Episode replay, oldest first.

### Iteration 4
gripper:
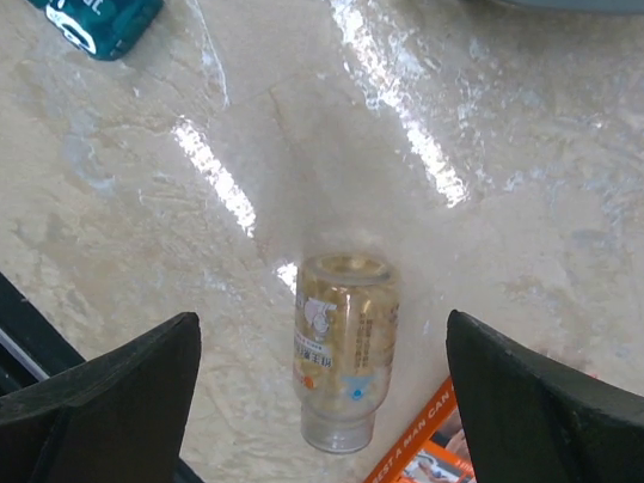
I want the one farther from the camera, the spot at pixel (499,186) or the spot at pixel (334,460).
the spot at pixel (334,460)
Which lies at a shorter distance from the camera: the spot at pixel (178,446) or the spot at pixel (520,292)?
the spot at pixel (178,446)

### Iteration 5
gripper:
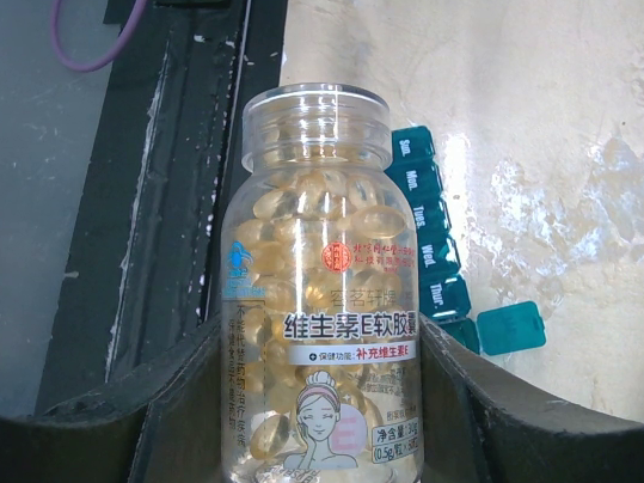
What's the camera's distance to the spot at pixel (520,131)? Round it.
~37 centimeters

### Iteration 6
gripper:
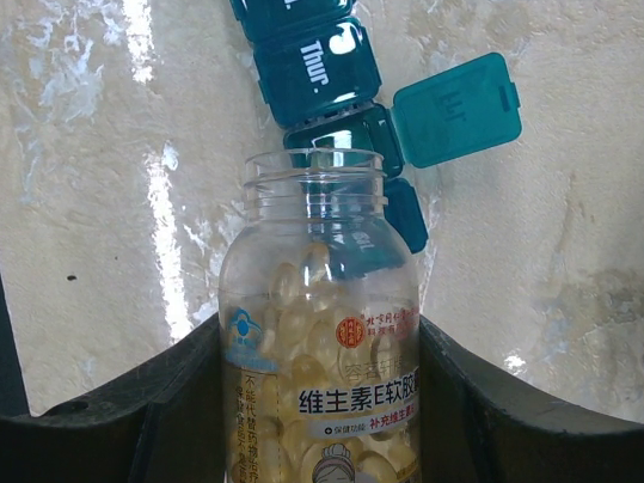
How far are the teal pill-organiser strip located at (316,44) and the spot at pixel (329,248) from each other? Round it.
~9 centimeters
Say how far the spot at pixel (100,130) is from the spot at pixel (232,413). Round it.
~13 centimeters
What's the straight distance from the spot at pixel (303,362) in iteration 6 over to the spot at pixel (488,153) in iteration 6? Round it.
~14 centimeters
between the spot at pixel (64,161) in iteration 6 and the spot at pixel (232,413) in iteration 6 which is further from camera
the spot at pixel (64,161) in iteration 6

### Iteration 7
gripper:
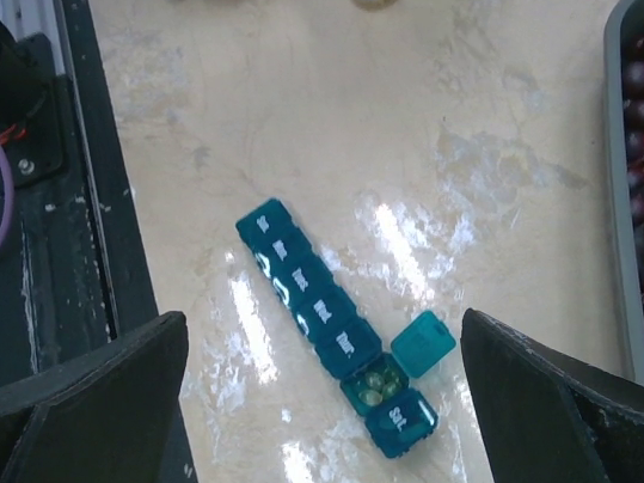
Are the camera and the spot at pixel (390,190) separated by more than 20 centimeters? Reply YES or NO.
YES
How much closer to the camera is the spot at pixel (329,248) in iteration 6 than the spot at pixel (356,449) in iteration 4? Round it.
13 centimeters
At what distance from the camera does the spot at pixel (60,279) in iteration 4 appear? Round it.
~26 centimeters
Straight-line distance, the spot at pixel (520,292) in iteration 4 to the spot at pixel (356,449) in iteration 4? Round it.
~12 centimeters
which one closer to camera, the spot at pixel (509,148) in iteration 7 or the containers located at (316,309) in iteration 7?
the containers located at (316,309) in iteration 7
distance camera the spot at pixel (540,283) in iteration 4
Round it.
~25 centimeters
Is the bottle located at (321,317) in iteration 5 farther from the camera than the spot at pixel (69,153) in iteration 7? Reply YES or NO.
NO
